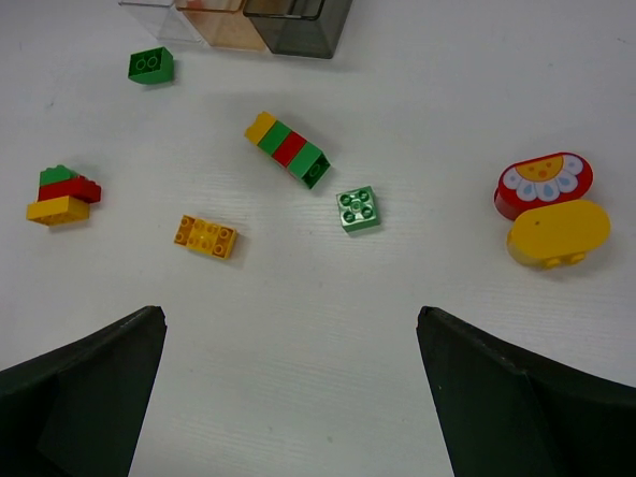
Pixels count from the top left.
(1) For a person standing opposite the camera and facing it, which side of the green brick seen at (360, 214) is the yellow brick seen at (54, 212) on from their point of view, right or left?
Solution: right
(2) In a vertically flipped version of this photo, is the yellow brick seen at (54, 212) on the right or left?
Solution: left
